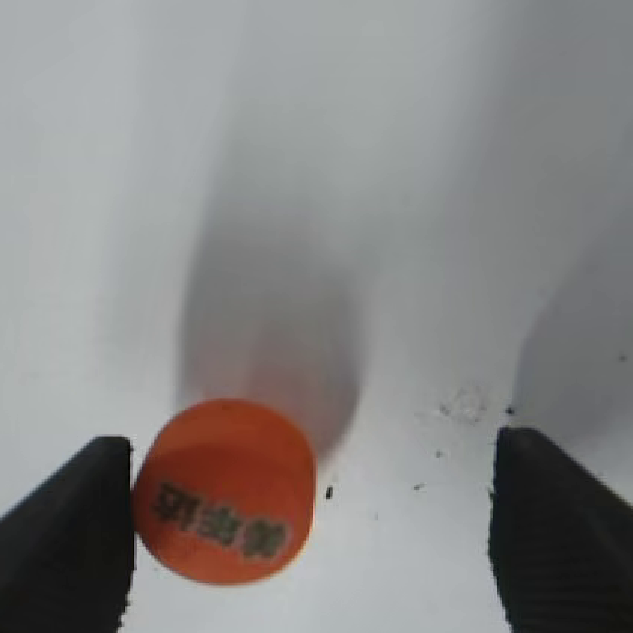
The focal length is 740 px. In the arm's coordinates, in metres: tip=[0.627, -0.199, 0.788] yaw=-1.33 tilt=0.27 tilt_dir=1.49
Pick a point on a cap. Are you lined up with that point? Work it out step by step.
Cap: at (225, 487)
Spot straight below the gripper: (314, 491)
Error right in the image ≈ -0.007 m
Error up in the image ≈ 0.012 m
Image right, in the arm's axes = (cos(yaw), sin(yaw)) = (cos(-1.33), sin(-1.33)) = (0.238, -0.971)
Image up, in the arm's axes = (-sin(yaw), cos(yaw)) = (0.971, 0.238)
Move = error right × image right + error up × image up = -0.007 × (0.238, -0.971) + 0.012 × (0.971, 0.238) = (0.010, 0.010) m
Target = tip + move = (0.627, -0.199) + (0.010, 0.010) = (0.637, -0.189) m
Length of the move = √(0.010² + 0.010²) = 0.014 m
Lined up (within 0.02 m)? 0.014 < 0.02, so yes
